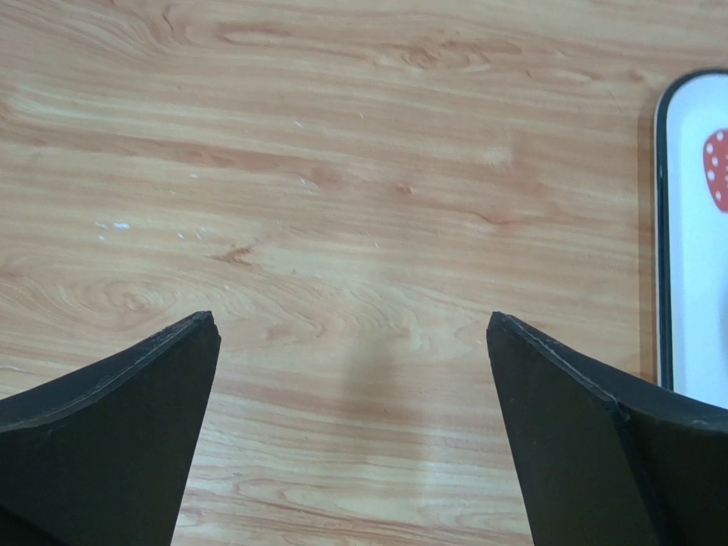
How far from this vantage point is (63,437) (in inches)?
2.84

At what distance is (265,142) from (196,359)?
8.44 inches

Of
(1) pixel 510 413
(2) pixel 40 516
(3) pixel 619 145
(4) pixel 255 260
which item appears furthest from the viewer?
(3) pixel 619 145

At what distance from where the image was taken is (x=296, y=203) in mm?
306

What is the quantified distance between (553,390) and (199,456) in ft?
0.735

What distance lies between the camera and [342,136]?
0.318 m

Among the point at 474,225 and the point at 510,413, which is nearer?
the point at 510,413

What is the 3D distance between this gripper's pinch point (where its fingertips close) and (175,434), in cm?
5.8

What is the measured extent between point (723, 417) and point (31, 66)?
1.341ft

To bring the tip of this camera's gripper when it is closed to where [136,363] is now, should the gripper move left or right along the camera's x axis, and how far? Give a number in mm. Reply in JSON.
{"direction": "left", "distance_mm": 45}

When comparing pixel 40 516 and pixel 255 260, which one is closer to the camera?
pixel 40 516

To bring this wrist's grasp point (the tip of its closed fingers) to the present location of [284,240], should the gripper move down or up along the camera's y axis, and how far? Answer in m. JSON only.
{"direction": "up", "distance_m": 0.036}

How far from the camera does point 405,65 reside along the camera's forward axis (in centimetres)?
33.2

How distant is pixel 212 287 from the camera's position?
0.291 meters

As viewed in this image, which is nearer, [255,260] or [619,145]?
[255,260]

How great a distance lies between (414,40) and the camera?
0.338m

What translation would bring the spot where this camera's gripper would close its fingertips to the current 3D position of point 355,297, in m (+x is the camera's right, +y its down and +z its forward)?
(-0.002, -0.002, 0.143)

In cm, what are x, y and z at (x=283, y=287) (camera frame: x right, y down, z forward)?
(-4.8, 0.8, 29.2)

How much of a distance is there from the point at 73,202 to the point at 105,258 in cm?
4.4

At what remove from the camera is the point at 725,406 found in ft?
0.917

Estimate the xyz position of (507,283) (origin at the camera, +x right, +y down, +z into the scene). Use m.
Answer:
(0.087, 0.006, 0.297)

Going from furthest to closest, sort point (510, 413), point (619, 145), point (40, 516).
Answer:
point (619, 145) > point (510, 413) > point (40, 516)

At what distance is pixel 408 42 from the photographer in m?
0.337

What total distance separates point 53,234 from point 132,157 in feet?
0.222

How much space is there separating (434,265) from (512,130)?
0.352 ft

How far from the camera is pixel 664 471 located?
0.066 m

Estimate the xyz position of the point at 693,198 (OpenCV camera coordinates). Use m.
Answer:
(0.207, -0.047, 0.308)
